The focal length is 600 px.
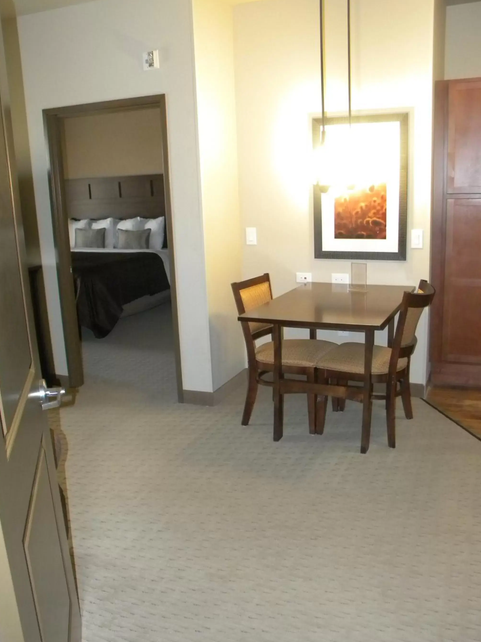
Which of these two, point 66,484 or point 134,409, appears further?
point 134,409

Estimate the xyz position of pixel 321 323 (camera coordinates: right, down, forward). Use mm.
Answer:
(426, 12, 3143)

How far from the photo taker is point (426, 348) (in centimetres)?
407

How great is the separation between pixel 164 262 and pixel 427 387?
403 cm

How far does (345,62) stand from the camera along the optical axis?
3.89 metres

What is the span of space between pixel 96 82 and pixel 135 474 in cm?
253

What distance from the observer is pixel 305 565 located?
238 centimetres

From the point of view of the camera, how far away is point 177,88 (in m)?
3.77

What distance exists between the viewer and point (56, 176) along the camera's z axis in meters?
4.25

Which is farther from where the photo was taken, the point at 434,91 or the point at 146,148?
the point at 146,148

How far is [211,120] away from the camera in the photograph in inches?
154

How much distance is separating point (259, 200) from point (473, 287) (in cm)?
162

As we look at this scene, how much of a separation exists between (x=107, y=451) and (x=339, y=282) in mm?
1932

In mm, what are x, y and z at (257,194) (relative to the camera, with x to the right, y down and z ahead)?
(125, -910, 4321)

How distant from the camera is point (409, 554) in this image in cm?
242

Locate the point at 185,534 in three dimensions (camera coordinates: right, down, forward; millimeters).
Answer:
(-241, 944, 2630)

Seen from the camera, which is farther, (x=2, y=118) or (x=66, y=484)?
(x=66, y=484)

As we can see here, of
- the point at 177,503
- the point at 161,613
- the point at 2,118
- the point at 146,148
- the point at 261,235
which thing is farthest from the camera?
the point at 146,148

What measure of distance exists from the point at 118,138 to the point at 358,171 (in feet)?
16.5

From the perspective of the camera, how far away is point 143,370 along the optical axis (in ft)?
16.2

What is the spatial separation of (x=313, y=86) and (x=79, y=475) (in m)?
2.86

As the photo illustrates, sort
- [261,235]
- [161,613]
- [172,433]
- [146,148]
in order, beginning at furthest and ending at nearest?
[146,148]
[261,235]
[172,433]
[161,613]

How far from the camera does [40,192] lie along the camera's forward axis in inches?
170
